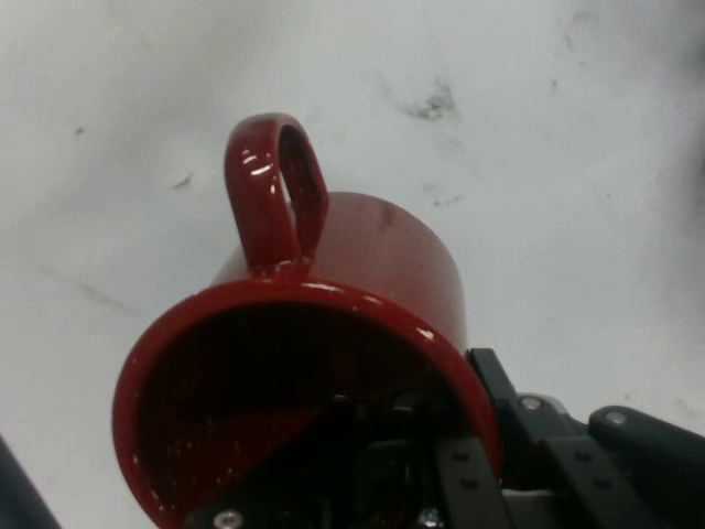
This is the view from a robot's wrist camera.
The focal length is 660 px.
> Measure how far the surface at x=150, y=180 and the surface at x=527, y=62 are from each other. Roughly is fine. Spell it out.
One hundred sixty-eight millimetres
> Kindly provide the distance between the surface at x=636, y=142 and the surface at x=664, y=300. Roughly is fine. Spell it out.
Sixty-two millimetres
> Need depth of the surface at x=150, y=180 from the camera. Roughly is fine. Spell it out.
Three hundred millimetres
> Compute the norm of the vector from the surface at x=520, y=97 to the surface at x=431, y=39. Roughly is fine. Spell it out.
Forty-two millimetres
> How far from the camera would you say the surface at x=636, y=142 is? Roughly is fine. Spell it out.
Two hundred fifty-four millimetres
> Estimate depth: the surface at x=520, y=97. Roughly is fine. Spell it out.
Two hundred sixty-one millimetres
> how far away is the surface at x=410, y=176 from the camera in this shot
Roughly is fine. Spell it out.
Two hundred seventy-five millimetres
